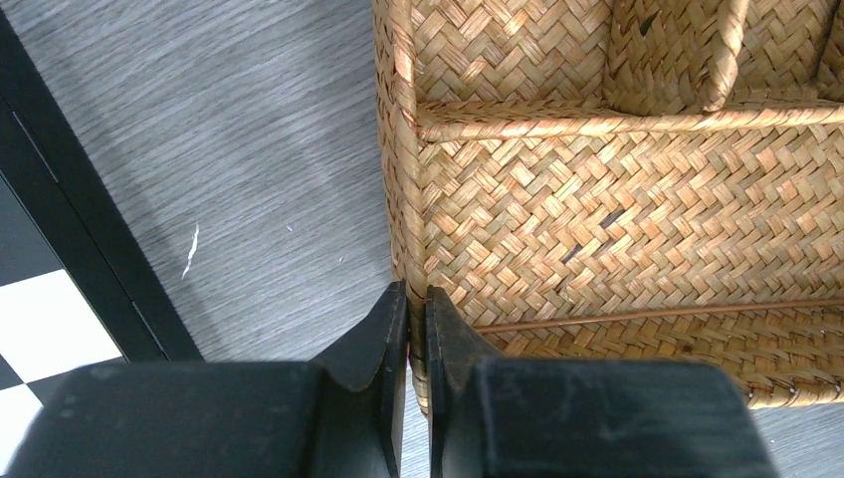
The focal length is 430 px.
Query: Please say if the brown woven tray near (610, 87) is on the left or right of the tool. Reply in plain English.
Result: Relative to my fingers, the brown woven tray is on my right.
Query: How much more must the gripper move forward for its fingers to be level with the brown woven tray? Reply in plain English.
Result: Moving straight along its axis, the tool tip reaches the level of the brown woven tray after 2.4 inches.
